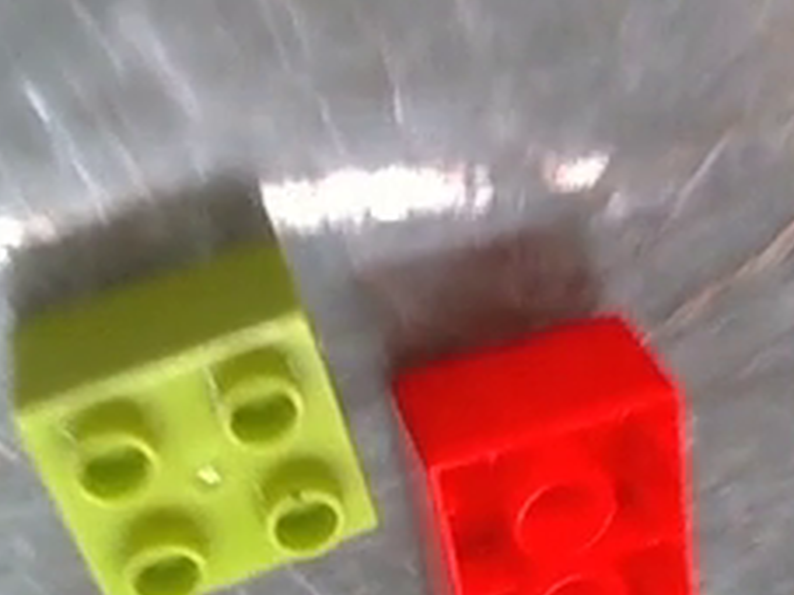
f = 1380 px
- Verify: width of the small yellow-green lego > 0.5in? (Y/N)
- Y
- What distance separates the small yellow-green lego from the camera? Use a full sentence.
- The image puts the small yellow-green lego at a depth of 6in.
